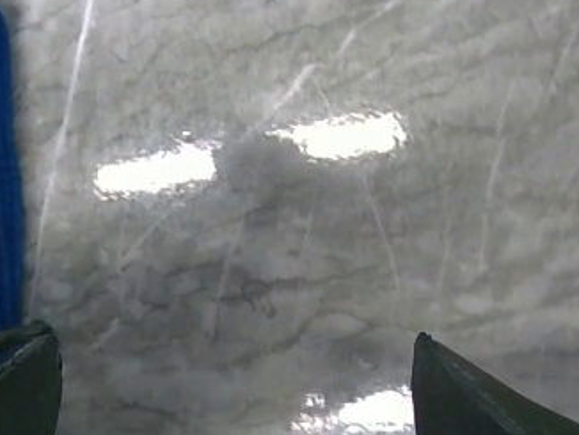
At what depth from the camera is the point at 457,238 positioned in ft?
0.626

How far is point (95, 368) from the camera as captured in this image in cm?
23.9

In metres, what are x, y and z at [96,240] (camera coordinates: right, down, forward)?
(-0.066, 0.008, 0.237)

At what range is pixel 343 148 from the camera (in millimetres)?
203

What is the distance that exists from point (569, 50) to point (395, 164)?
0.169 feet

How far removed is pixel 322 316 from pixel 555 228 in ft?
0.225

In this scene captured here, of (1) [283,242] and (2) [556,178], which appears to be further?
(1) [283,242]

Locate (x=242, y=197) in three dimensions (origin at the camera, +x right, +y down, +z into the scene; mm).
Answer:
(-15, -6, 216)

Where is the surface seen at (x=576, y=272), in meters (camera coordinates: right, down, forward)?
(0.073, 0.014, 0.180)

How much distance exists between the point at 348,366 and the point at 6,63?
0.526 feet

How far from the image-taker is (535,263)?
7.22 inches

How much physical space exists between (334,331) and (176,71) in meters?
0.095

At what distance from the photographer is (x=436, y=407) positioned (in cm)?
12.8

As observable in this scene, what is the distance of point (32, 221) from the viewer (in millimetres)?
248

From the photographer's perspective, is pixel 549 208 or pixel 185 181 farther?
pixel 185 181

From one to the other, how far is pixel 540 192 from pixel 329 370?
77 millimetres

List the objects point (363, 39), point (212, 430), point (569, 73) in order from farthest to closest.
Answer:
point (212, 430)
point (363, 39)
point (569, 73)

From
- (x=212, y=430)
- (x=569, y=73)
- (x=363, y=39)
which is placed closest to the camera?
(x=569, y=73)

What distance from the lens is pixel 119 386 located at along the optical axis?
0.773 ft

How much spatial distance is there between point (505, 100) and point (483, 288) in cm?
4.9

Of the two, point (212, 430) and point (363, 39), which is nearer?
point (363, 39)

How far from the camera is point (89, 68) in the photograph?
0.236 m

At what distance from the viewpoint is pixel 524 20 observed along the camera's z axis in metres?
0.184
